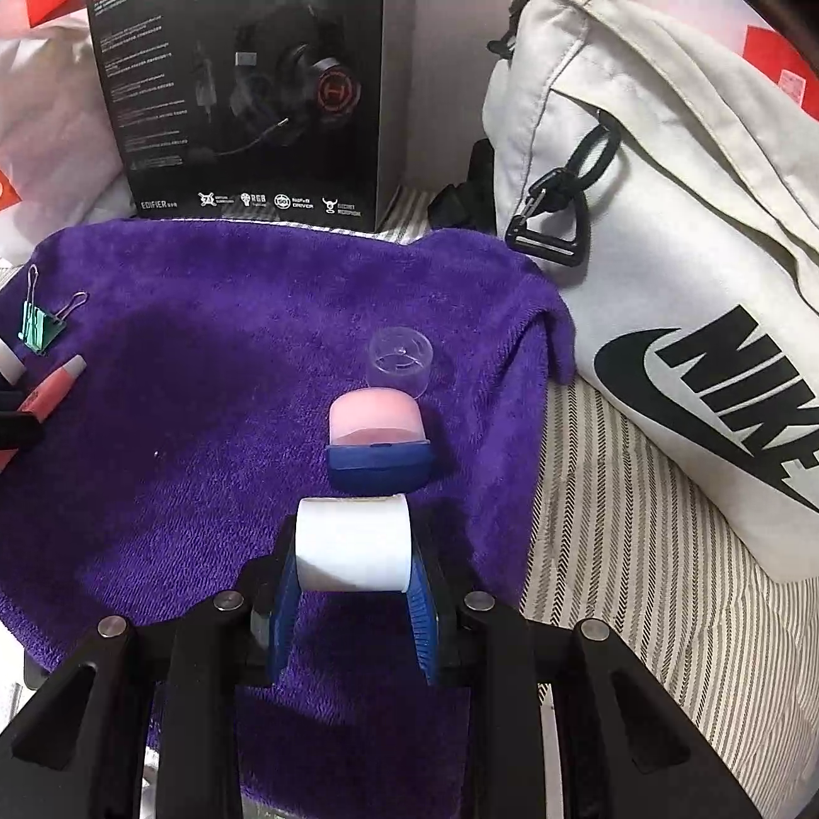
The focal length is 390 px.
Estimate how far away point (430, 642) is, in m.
0.07
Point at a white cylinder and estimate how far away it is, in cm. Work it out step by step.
Position in the image: (354, 544)
Opposite edges: (295, 543), (411, 543)
Size in the image = 411 − 295 = 116 px
Real size ≈ 3.1 cm
Depth = focal length × real size / size in the image = 390 × 3.1 / 116 = 10.4 cm
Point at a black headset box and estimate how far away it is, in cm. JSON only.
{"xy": [246, 109], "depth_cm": 17.1}
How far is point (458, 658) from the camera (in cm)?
6.6
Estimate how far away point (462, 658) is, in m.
0.07
